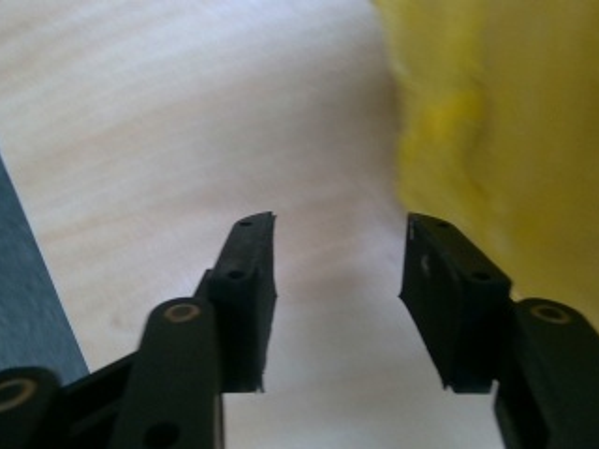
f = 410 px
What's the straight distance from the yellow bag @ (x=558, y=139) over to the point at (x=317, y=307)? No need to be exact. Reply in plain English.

The distance is about 112 millimeters.

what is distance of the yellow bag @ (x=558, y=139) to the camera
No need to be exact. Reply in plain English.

147 millimeters or so.

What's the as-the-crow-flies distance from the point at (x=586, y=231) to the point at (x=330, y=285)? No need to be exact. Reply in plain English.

My estimate is 101 millimeters.

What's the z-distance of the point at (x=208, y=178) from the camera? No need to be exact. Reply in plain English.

I'd estimate 160 millimeters.

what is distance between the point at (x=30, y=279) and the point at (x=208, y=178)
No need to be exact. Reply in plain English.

Close to 952 millimeters.

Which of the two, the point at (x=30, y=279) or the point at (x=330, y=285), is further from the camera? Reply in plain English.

The point at (x=30, y=279) lies farther out.

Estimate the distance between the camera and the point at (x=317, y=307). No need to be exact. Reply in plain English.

About 170 millimeters.

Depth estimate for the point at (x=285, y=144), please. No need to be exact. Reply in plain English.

Close to 157 millimeters.

